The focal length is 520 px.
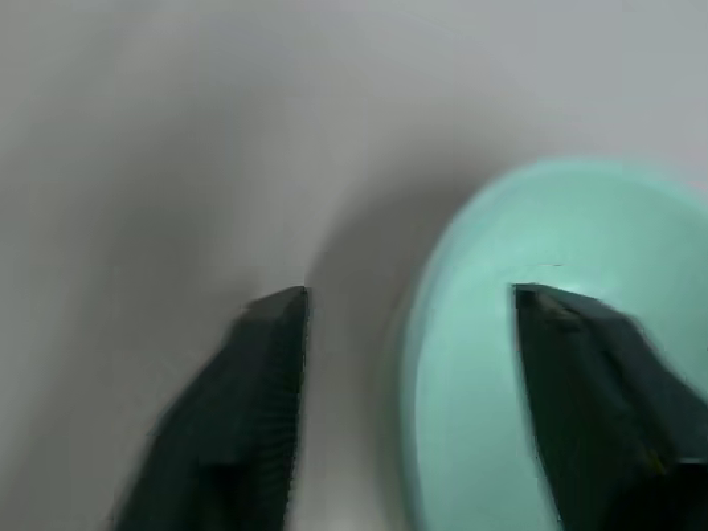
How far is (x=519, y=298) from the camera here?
0.321 feet

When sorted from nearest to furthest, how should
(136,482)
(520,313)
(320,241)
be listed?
(136,482) → (520,313) → (320,241)

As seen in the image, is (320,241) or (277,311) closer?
(277,311)

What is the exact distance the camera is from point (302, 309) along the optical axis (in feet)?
0.31

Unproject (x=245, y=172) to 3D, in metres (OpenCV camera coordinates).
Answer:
(-0.029, -0.025, 0.141)

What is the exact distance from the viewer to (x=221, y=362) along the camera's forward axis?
7.2cm

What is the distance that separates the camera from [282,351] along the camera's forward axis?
0.08 metres

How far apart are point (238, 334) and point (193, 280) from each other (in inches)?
2.08

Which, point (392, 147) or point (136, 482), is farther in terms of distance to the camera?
point (392, 147)

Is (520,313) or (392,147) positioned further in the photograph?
(392,147)

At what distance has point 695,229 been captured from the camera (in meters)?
0.15

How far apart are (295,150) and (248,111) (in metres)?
0.02

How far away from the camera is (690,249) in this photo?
0.15 metres

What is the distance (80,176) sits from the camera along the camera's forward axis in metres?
0.12

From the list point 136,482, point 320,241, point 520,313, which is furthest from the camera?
point 320,241

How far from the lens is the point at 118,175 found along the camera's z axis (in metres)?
0.13

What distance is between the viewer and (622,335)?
72 millimetres

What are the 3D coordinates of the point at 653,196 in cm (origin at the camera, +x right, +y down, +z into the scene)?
(8.6, -2.0, 14.6)

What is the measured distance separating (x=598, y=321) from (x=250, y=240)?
0.09 meters

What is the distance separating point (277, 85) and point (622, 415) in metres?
0.13

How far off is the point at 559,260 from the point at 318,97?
86 mm

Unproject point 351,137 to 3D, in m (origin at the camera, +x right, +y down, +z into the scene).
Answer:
(-0.001, -0.039, 0.156)
